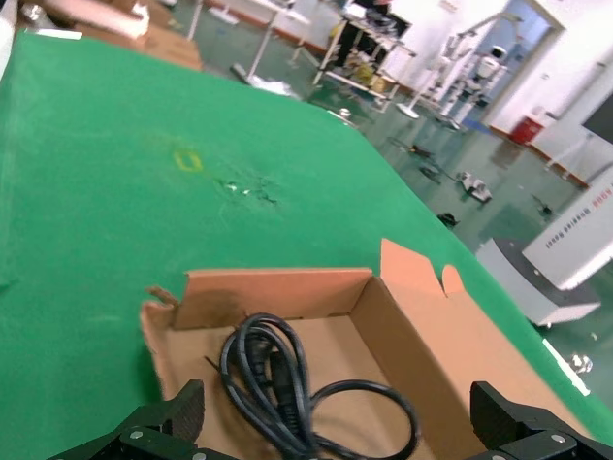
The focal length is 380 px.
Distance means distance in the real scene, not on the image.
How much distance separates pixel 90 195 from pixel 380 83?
4.575 metres

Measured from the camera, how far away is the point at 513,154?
20.441ft

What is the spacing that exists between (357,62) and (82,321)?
4.762 m

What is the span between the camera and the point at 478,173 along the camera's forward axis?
4429mm

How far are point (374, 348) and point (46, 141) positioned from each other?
1.202ft

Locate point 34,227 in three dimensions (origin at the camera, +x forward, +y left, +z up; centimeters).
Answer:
(28.5, 20.5, 0.2)

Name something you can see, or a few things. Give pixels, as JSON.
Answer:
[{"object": "cord", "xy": [340, 424]}]

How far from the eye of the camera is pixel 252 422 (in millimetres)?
216

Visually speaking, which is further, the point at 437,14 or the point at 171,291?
the point at 437,14

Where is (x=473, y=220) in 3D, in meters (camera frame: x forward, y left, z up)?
(3.178, -1.407, 0.078)

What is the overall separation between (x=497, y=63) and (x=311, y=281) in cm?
607.1

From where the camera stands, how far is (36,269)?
260 mm

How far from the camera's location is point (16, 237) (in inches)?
10.49

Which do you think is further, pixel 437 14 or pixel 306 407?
pixel 437 14

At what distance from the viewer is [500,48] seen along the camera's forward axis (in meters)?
5.325

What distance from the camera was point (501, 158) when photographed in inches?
220.16

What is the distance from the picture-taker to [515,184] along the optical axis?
4.811 meters

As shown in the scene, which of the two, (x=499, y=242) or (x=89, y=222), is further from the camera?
(x=499, y=242)
